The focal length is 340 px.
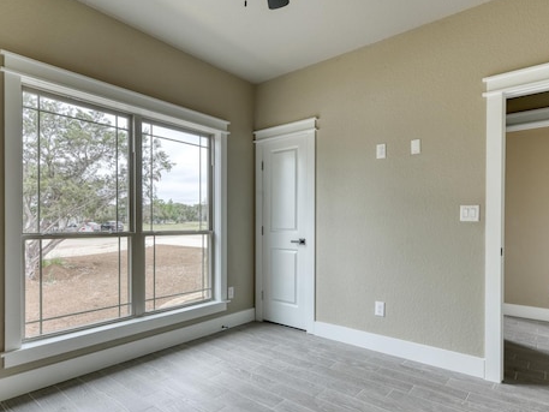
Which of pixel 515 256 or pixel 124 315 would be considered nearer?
pixel 124 315

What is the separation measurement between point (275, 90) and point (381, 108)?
50.8 inches

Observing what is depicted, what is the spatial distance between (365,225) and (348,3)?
1.82 meters

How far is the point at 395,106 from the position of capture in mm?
3121

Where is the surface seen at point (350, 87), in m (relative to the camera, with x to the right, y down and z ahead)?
(0.72, -1.14, 3.39)

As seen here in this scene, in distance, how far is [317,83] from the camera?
11.8ft

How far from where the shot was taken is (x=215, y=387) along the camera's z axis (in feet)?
7.50

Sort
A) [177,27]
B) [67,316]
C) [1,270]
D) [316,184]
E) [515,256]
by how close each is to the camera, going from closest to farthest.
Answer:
[1,270] < [67,316] < [177,27] < [316,184] < [515,256]

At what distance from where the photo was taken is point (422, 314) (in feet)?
9.51

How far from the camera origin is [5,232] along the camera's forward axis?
205 centimetres

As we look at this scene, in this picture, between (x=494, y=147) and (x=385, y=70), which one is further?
(x=385, y=70)

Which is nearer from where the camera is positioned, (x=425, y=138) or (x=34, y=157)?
(x=34, y=157)

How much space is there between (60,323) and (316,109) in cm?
303

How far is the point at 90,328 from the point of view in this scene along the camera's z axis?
8.26 feet

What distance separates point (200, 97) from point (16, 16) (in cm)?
159

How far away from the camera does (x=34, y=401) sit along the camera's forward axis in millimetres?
1994

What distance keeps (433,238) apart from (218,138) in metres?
2.29

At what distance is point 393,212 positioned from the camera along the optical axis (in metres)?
3.09

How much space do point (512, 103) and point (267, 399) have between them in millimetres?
3667

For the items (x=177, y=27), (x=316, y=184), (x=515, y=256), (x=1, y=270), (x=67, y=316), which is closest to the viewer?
(x=1, y=270)

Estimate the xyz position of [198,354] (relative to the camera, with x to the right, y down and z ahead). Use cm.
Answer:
(-67, 131, 285)

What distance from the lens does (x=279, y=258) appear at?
12.6 feet

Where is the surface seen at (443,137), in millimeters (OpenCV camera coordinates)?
(1354, -544, 2870)
